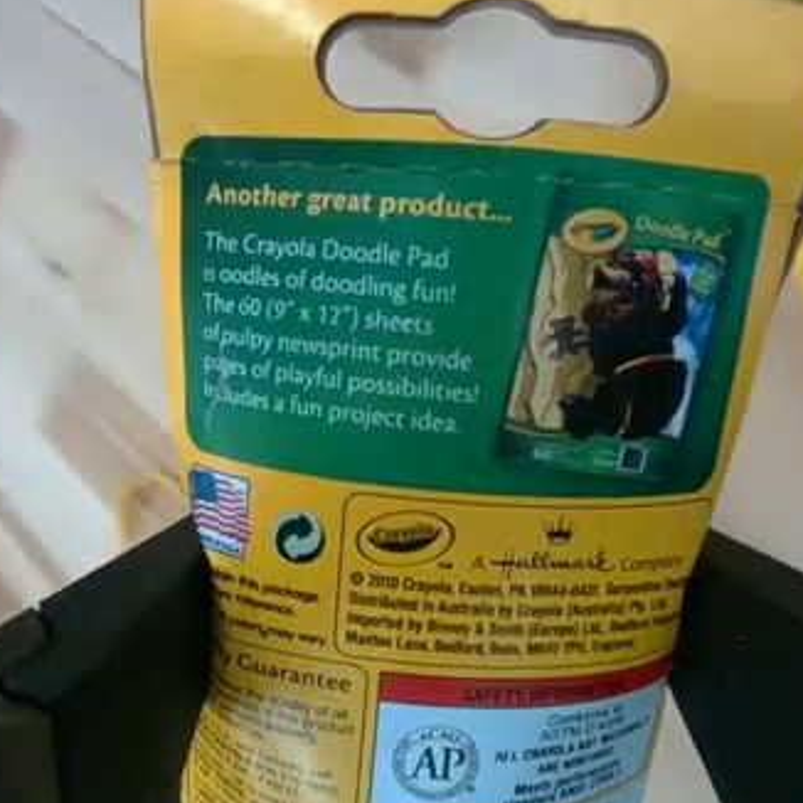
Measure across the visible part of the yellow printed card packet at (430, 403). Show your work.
True size ~ 6.0 cm
Edge pixels: (171, 403), (742, 403)
Size in pixels = 742 - 171 = 571 px
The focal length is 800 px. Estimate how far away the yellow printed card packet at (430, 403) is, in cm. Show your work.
Depth = focal length * true size / size in pixels = 800 * 6.0 / 571 = 8.4 cm
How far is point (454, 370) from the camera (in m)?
0.076
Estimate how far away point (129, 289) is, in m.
0.281
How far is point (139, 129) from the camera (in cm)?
27.9
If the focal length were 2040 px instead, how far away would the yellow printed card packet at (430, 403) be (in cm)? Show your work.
Depth = focal length * true size / size in pixels = 2040 * 6.0 / 571 = 21.4 cm
